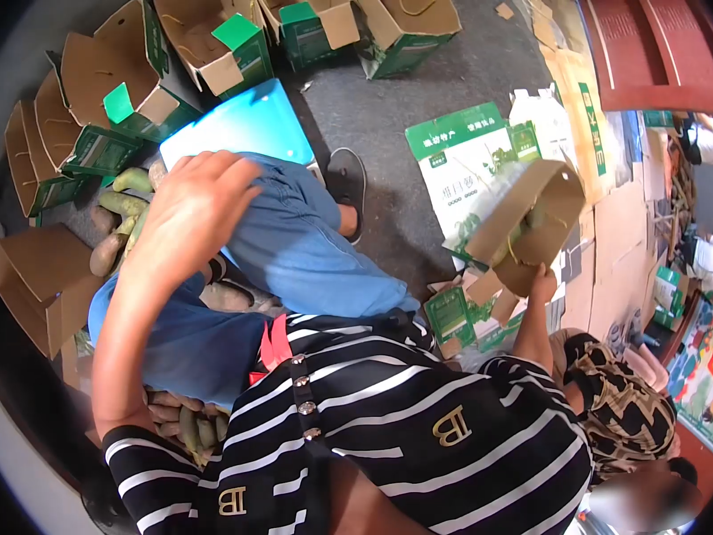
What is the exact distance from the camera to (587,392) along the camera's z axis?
35.8 centimetres

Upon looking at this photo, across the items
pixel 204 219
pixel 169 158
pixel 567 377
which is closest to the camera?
pixel 204 219

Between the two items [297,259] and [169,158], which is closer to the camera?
[297,259]

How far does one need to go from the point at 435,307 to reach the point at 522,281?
0.298 meters

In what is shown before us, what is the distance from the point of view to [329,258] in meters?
0.352

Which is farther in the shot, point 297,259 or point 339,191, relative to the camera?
point 339,191

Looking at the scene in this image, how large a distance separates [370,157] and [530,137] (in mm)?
571

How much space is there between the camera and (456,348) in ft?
2.941

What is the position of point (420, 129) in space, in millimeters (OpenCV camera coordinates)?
(174, -375, 666)

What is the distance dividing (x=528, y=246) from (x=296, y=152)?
2.005 ft

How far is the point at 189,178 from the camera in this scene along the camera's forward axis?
0.170m

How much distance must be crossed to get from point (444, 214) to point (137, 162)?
901 millimetres

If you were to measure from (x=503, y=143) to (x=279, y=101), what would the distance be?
26.27 inches

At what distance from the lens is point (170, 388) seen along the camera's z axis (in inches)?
11.52

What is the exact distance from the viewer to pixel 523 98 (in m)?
0.667

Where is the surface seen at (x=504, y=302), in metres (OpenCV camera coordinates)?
(0.333, 0.080, 0.549)

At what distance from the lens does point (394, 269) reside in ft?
2.552

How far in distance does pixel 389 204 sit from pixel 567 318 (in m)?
1.043

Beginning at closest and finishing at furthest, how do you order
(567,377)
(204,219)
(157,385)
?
(204,219), (157,385), (567,377)

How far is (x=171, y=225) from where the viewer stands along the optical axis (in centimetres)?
16.0

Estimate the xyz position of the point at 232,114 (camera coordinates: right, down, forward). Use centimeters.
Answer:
(-28.1, -34.2, 50.2)

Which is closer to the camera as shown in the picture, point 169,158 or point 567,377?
point 567,377

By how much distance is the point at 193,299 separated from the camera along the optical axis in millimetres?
432
